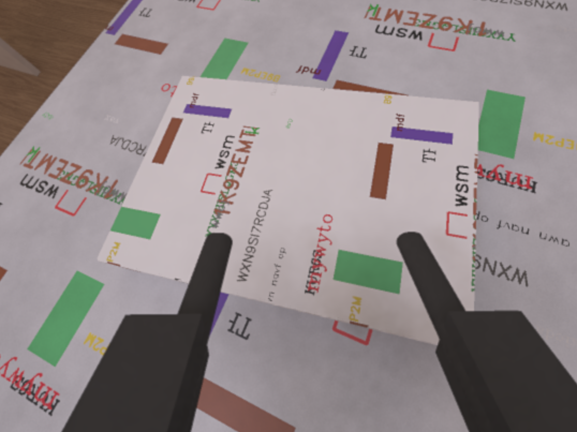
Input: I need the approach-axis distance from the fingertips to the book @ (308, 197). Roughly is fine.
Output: In the gripper's forward direction, the gap from the tips to the book @ (308, 197) measures 8 centimeters.
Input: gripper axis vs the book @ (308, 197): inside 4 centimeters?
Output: Yes.
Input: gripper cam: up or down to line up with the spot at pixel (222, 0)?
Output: From the wrist cam's viewpoint, getting the tool on the spot at pixel (222, 0) means going up.
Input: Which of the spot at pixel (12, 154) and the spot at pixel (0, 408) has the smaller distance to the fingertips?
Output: In the comparison of the spot at pixel (12, 154) and the spot at pixel (0, 408), the gripper's nearest is the spot at pixel (0, 408).
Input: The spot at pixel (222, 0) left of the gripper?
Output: Yes.
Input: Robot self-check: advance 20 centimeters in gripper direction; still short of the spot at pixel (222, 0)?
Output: Yes.
